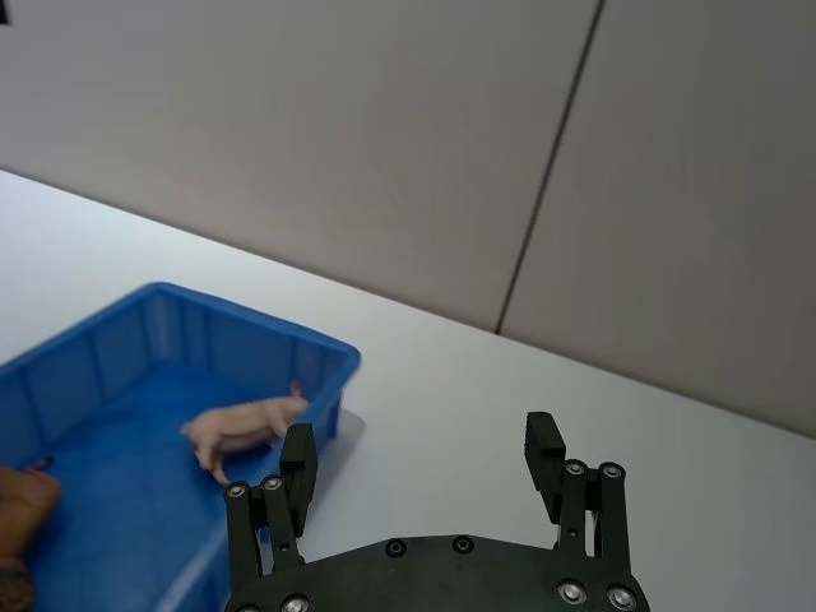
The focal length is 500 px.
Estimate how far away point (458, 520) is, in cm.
33.4
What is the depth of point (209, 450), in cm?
30.8
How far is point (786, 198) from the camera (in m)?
0.40
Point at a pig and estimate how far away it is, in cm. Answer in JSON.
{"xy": [244, 425], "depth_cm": 32.9}
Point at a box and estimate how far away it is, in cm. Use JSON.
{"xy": [89, 358], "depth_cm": 33.1}
